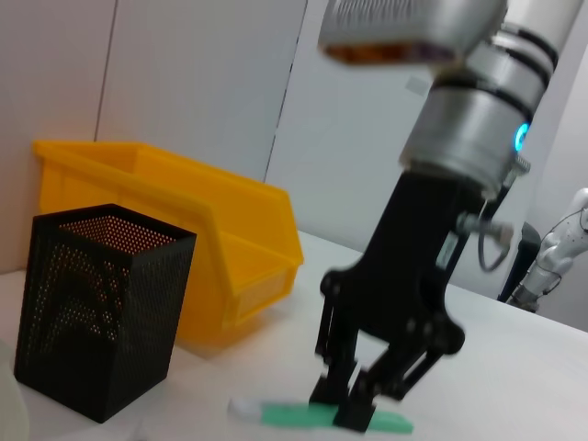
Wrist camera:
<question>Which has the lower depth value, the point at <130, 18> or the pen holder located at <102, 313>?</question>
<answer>the pen holder located at <102, 313></answer>
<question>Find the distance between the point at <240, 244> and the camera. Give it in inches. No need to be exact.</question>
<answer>22in</answer>
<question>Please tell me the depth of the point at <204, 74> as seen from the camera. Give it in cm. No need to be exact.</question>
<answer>68cm</answer>
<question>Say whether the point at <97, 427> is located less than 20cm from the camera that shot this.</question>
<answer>no</answer>
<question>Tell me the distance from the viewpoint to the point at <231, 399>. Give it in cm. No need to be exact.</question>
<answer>40cm</answer>
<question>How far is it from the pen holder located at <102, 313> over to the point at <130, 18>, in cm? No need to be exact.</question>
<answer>33cm</answer>
